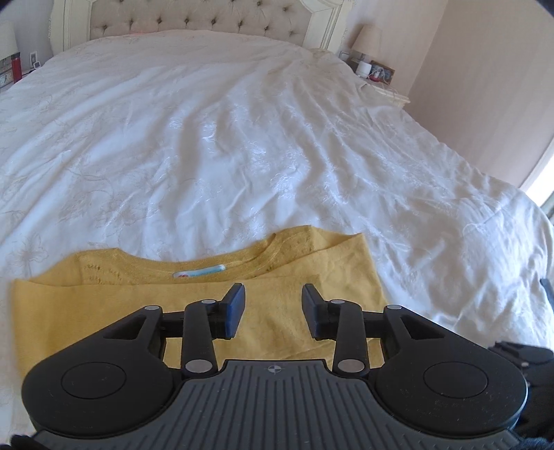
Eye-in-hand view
measured depth of the white embroidered bedspread at (242, 138): 46.0 cm.
relative depth the surface at (106, 100) wrt the surface at (220, 161): 7.3 cm.
the tufted headboard at (194, 20) depth (from camera): 98.2 cm.
the surface at (302, 51) z-depth: 103.3 cm.
range to the mustard-yellow knit sweater at (103, 312): 21.4 cm.
